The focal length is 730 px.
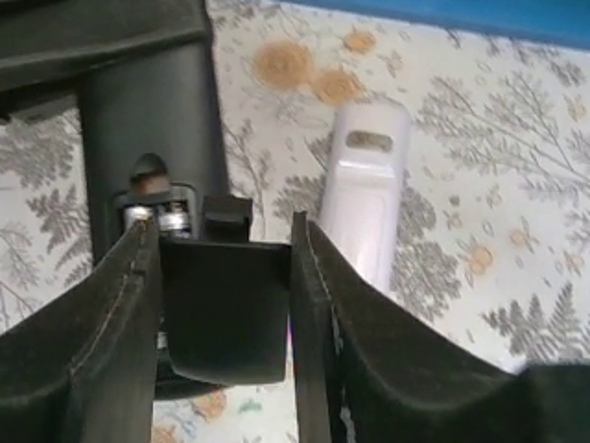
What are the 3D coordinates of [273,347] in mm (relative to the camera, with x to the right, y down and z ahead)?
(-5, 28, 166)

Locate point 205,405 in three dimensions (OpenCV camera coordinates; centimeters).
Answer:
(-5.0, 10.0, 40.8)

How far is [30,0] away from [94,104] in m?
0.037

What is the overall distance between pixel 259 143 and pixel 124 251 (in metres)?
0.347

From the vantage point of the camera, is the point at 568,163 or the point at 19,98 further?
the point at 568,163

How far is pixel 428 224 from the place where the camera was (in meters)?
0.440

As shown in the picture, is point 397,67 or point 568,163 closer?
point 568,163

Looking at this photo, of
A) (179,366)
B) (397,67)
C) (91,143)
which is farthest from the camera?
(397,67)

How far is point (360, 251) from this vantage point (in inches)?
16.18

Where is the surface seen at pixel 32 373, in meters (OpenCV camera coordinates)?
(-0.027, 0.015, 0.074)

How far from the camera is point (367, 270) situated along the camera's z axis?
0.408 metres

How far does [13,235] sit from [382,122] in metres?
0.240

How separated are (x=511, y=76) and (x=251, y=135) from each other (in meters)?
0.172

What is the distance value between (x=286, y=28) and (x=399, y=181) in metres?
0.143

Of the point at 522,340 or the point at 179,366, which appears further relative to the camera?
the point at 522,340

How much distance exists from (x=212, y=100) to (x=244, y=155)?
23.7cm

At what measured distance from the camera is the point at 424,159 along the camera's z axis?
0.455 m

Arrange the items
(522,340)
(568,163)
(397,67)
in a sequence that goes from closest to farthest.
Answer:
(522,340), (568,163), (397,67)

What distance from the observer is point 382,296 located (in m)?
0.105

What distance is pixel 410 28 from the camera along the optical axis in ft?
1.608

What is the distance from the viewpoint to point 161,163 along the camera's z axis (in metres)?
0.216

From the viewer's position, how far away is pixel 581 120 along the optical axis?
0.460 m

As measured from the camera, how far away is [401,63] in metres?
0.480
